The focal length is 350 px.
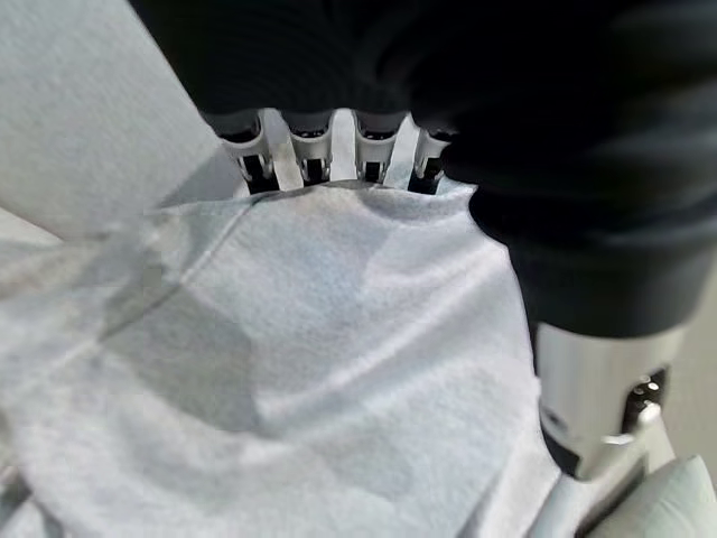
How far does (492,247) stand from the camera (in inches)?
6.66

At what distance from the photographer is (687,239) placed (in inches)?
2.06

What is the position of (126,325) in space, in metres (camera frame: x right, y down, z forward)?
(-0.096, 0.015, 0.142)

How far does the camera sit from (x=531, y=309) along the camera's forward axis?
0.244 feet

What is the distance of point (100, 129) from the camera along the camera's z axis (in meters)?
0.260

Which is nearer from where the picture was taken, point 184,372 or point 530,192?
point 530,192

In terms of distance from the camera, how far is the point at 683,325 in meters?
0.063

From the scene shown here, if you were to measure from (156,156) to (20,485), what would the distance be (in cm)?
24.2

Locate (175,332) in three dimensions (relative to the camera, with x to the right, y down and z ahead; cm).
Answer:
(-7.9, 1.8, 14.5)

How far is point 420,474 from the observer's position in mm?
157

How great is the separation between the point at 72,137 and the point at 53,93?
0.029 metres

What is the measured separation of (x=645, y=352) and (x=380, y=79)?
0.228 ft

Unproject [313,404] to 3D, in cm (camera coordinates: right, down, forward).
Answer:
(-2.3, 5.1, 15.5)

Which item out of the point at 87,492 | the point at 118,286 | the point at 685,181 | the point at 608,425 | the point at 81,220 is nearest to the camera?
the point at 685,181

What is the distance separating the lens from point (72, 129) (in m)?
0.254

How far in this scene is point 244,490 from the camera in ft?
0.437

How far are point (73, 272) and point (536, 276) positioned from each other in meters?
0.167

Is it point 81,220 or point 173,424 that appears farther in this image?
point 81,220

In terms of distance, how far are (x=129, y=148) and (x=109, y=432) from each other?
23.2 centimetres

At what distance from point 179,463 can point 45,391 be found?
5.5cm

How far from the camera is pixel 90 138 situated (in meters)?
0.261

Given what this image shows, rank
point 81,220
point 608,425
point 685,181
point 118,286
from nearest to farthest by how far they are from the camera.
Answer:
point 685,181, point 608,425, point 118,286, point 81,220

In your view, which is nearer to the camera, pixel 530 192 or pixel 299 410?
pixel 530 192
